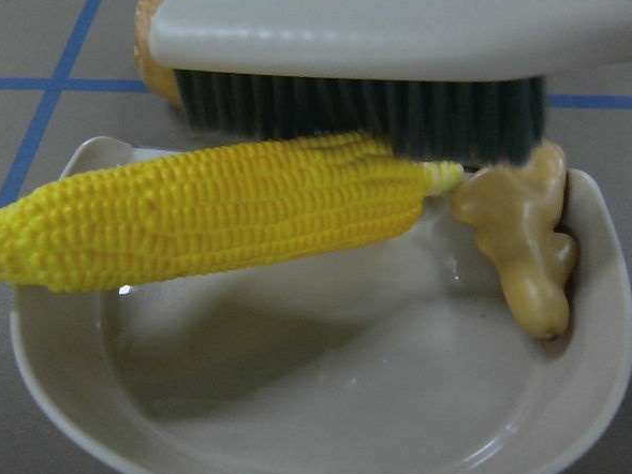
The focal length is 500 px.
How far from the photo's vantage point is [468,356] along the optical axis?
21.1cm

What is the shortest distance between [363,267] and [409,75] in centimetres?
10.2

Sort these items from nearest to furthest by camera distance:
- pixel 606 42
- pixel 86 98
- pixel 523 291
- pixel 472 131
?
pixel 606 42 < pixel 472 131 < pixel 523 291 < pixel 86 98

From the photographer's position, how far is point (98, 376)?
200mm

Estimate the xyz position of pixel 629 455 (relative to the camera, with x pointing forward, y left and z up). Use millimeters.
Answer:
(192, -119, -83)

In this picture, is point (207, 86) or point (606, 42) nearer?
point (606, 42)

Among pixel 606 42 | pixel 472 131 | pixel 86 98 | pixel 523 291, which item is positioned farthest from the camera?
pixel 86 98

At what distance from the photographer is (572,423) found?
0.178 metres

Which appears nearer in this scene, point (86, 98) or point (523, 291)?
point (523, 291)

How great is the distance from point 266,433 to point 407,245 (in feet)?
0.346

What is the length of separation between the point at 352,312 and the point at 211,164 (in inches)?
3.70

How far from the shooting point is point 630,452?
0.192m

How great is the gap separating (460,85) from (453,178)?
0.231 ft

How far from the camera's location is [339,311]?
0.725ft

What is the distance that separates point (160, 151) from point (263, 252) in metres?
0.116

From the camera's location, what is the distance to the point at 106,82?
0.973 ft

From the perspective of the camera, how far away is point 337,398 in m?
0.202

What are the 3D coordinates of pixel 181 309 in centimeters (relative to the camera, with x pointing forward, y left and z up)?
(22.1, 6.0, -3.2)

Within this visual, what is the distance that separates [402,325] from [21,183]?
20.7 cm

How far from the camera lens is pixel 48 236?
149mm

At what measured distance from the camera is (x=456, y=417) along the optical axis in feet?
0.651

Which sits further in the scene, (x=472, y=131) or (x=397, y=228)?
(x=397, y=228)

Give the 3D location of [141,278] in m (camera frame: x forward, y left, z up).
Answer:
(0.165, 0.058, -0.014)
